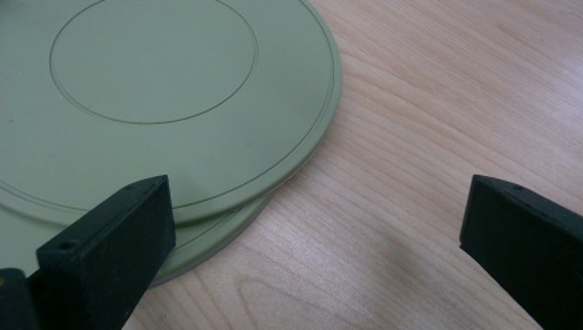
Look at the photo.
Q1. I'd like the distance from the camera to the top plate at (158,88).
A1. 105 mm.

Q2. Is the point at (139,146) nearer to the camera than the point at (345,135), or the other way round?
A2. The point at (139,146).

Q3. Please report the distance between the lens and the point at (169,267).
A3. 89 mm.

Q4. Which is more close to camera, the point at (316,238) or the point at (147,219)?
A4. The point at (147,219).

